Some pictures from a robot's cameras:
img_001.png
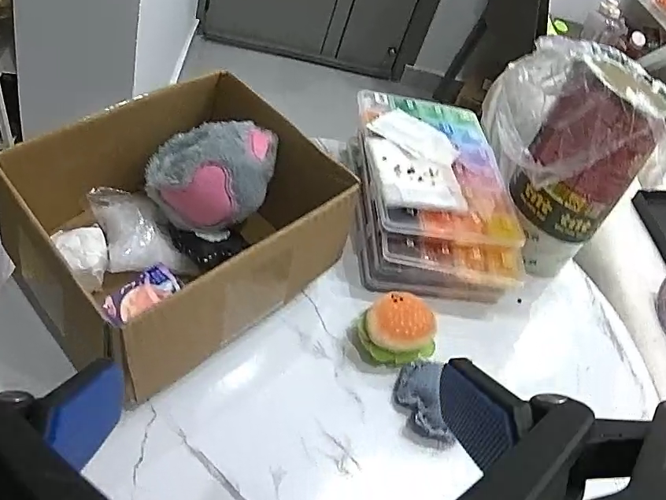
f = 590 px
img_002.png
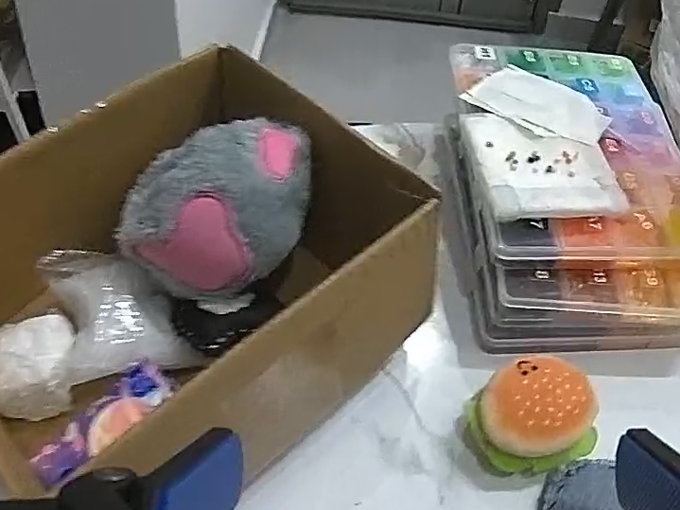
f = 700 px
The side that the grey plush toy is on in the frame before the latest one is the left.
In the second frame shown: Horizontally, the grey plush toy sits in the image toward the left.
